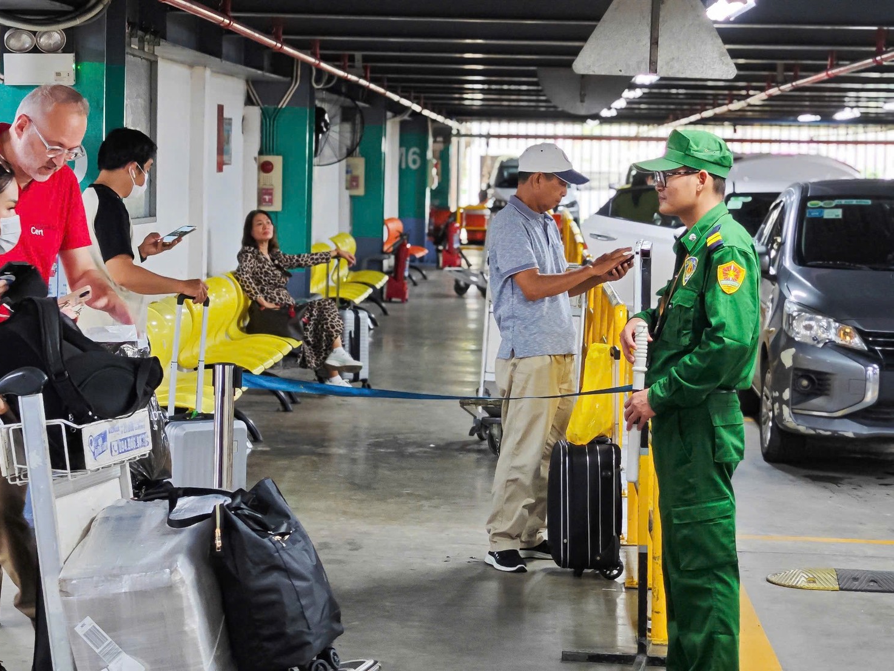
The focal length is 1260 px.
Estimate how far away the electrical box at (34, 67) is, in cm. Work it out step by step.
Edge pixels: (3, 68), (74, 69)
Physical size ≈ 39.5 cm
Apparent size = sqrt((74 - 3)^2 + (69 - 68)^2) = 71 px
Depth = focal length * physical size / apparent size = 1260 * 39.5 / 71 = 701.0 cm
